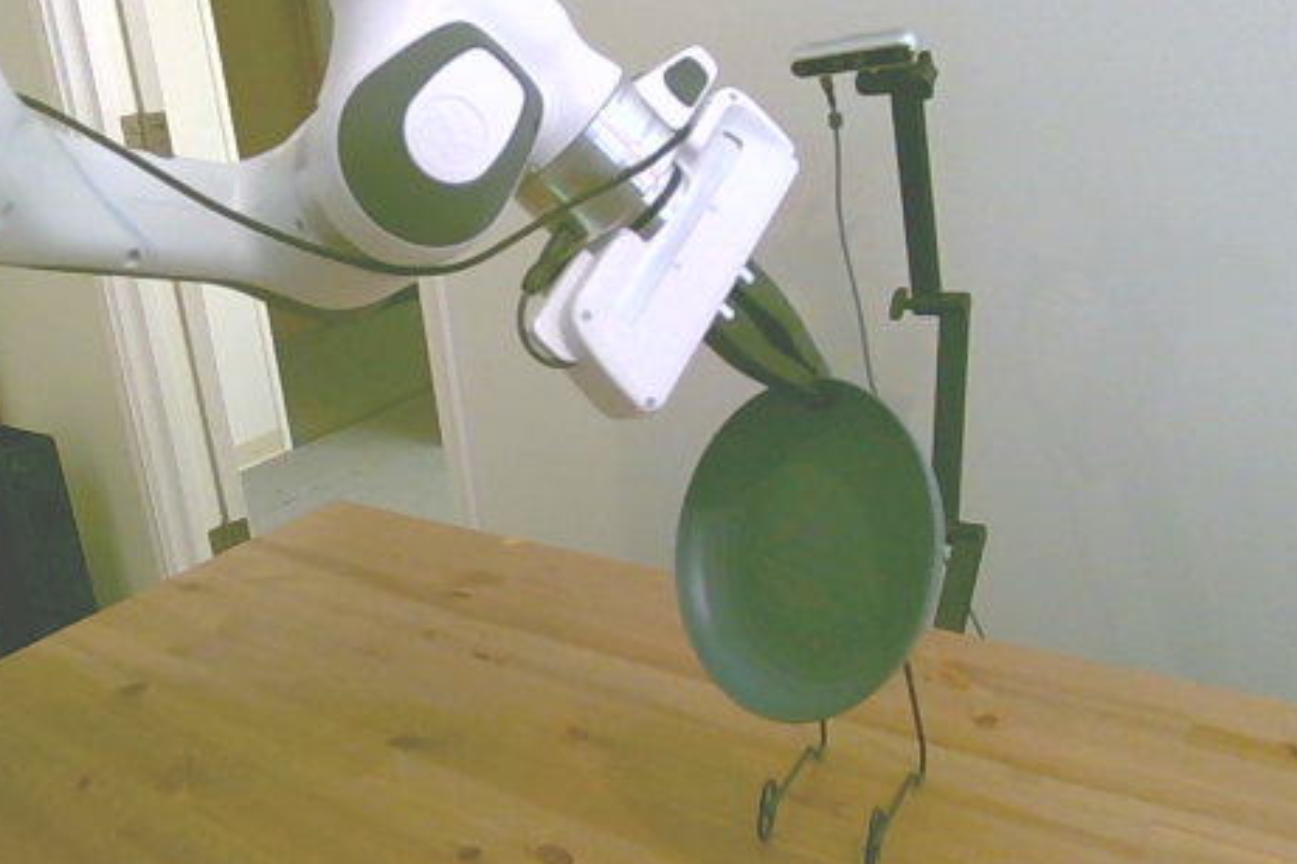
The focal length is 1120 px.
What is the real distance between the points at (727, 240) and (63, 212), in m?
0.33
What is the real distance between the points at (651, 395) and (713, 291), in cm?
7.2
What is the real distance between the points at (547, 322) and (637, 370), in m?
0.05
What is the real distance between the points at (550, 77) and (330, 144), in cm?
11.9
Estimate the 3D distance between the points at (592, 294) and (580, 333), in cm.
2.1
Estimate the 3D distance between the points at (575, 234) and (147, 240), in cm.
21.0
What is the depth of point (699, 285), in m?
0.59
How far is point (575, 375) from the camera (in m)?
0.57
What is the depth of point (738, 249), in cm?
60.3
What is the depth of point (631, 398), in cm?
55.6
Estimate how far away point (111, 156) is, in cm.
52.6
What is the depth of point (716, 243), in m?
0.60
